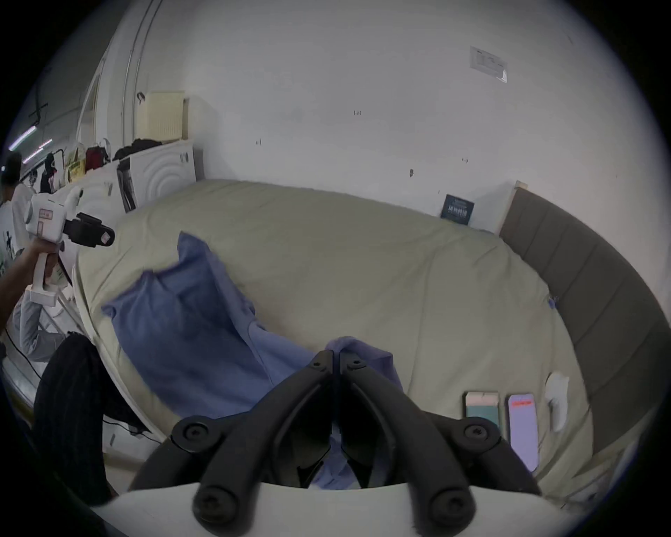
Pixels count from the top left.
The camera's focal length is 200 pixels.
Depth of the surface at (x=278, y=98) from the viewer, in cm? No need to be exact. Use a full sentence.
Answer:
The range from the camera to the surface at (x=278, y=98) is 88 cm.
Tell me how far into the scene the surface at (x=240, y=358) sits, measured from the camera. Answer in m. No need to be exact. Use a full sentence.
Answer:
The surface at (x=240, y=358) appears at a camera distance of 0.24 m.
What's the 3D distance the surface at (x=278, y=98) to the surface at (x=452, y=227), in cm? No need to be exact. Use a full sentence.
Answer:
Measured point to point, the surface at (x=278, y=98) and the surface at (x=452, y=227) are 123 cm apart.
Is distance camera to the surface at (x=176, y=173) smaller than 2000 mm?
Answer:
Yes
